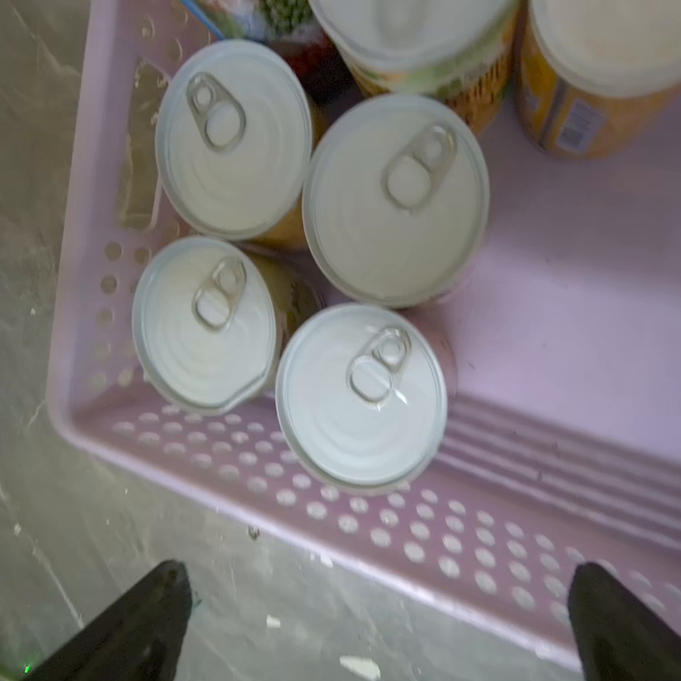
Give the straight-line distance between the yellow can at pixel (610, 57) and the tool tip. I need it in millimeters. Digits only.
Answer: 160
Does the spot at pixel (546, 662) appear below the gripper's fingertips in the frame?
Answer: yes
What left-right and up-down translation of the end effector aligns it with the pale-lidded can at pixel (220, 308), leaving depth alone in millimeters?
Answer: left: 69; up: 25
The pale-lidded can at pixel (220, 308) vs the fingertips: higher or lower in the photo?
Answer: higher
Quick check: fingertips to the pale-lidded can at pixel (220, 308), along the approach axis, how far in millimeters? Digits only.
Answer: 107
